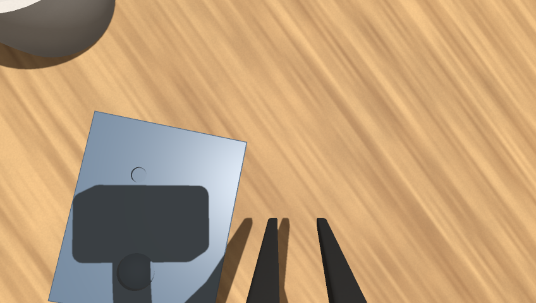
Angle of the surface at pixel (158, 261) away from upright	90 degrees
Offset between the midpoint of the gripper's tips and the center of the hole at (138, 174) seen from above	3 inches
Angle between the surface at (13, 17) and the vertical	1 degree
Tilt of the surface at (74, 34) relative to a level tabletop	83 degrees
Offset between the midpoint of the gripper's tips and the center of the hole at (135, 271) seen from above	3 inches
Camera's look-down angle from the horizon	81 degrees
